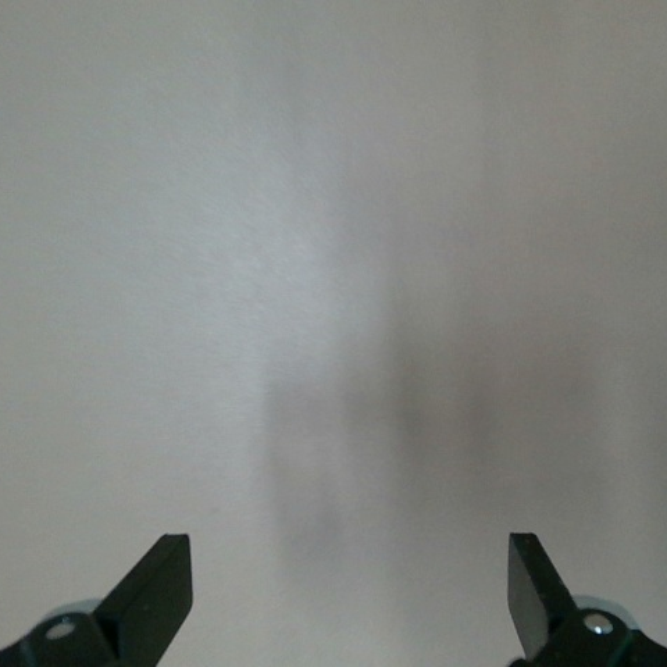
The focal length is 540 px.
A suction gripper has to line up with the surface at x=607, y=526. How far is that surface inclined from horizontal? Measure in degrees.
roughly 0 deg
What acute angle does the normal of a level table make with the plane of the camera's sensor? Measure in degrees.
roughly 87 deg
